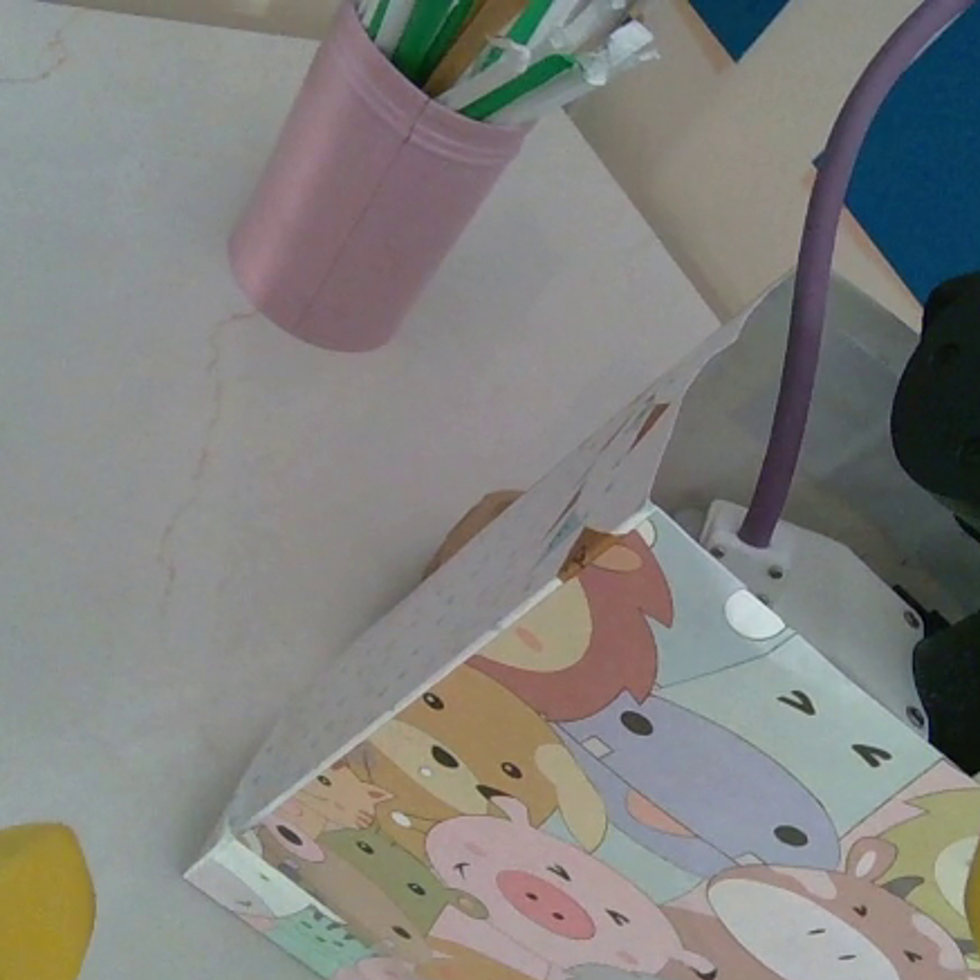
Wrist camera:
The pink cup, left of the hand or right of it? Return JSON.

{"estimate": "left"}

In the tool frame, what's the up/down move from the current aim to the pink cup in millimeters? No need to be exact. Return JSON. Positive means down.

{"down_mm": -48}

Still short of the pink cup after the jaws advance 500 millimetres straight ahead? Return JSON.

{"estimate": false}

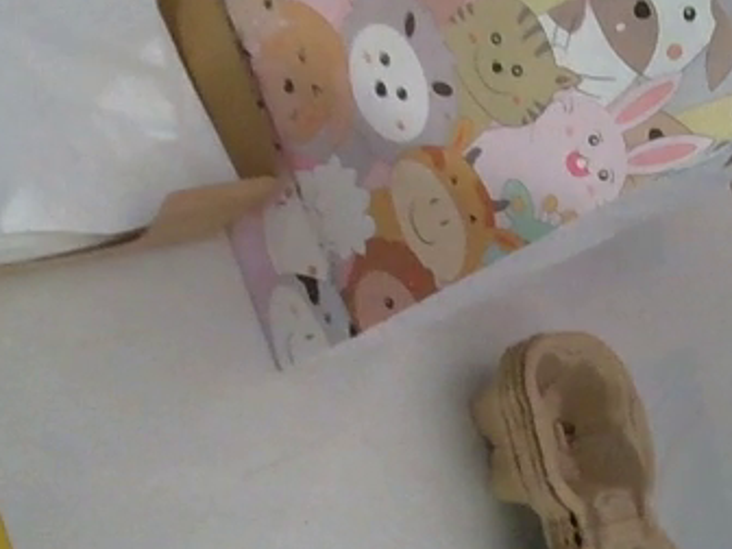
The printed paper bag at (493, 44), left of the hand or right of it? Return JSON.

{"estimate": "right"}

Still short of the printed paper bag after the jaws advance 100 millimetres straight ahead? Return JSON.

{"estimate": true}

